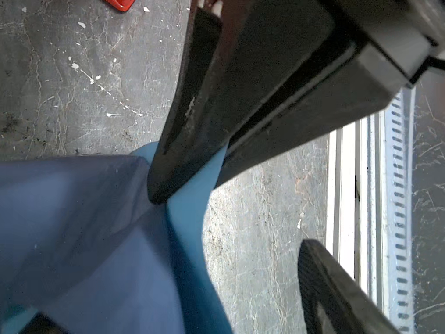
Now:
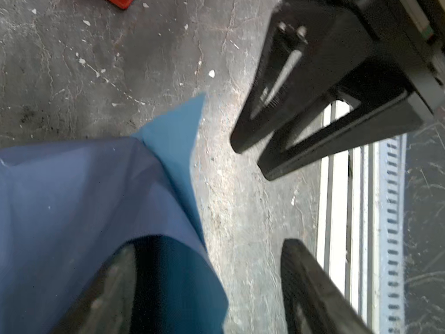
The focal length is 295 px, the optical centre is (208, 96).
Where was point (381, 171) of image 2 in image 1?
[388, 193]
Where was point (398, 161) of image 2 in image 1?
[404, 182]
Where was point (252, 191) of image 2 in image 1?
[257, 213]
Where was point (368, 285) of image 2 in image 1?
hidden
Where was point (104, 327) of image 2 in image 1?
on the gripper
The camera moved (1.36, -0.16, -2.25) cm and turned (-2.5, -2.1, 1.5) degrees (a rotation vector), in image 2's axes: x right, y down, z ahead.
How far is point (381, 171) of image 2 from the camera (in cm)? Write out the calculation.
In image 1: (388, 193)
Lens distortion: small, but non-square pixels can throw off triangulation
Depth by eye ≈ 37.7 cm
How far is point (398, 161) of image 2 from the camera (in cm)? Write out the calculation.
In image 1: (404, 182)
Lens distortion: small, but non-square pixels can throw off triangulation
Depth by eye ≈ 39.1 cm
